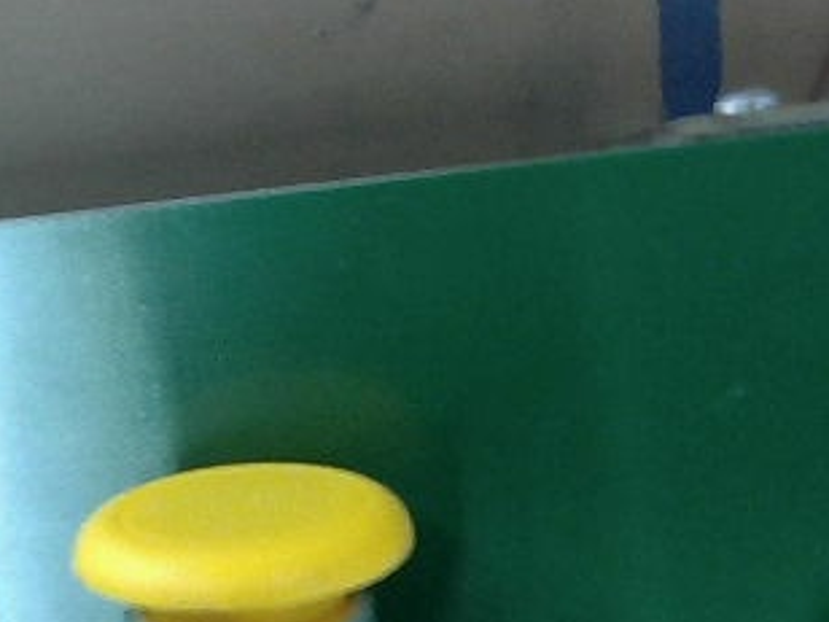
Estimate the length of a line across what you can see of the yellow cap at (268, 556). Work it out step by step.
True size ≈ 4.0 cm
Edge pixels: (76, 556), (405, 556)
Size in pixels = 405 - 76 = 329 px
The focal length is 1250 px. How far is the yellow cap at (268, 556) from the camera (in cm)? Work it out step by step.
Distance = focal length × true size / size in pixels = 1250 × 4.0 / 329 = 15.2 cm
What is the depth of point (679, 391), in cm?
15.7
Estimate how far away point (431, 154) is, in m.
0.226
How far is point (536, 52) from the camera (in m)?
0.221
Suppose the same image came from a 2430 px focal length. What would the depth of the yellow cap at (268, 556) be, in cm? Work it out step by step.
Distance = focal length × true size / size in pixels = 2430 × 4.0 / 329 = 29.5 cm
